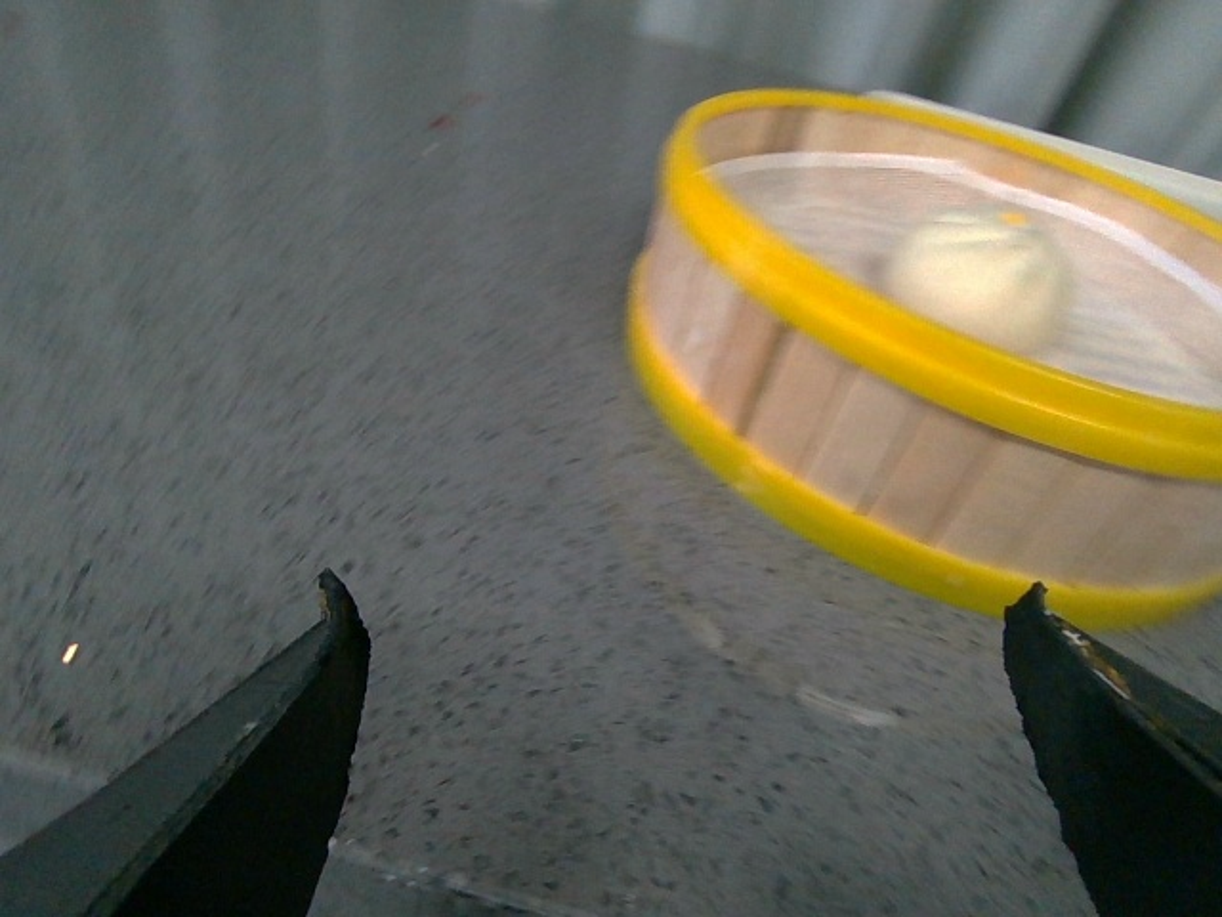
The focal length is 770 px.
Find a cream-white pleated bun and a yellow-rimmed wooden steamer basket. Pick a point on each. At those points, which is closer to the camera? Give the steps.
Cream-white pleated bun: pixel (982, 272), depth ≈ 22.8 cm
Yellow-rimmed wooden steamer basket: pixel (969, 469), depth ≈ 17.1 cm
Comparison: 17.1 < 22.8
Closer: yellow-rimmed wooden steamer basket
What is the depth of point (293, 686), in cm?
8.0
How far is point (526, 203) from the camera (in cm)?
33.5
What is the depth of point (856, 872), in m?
0.14
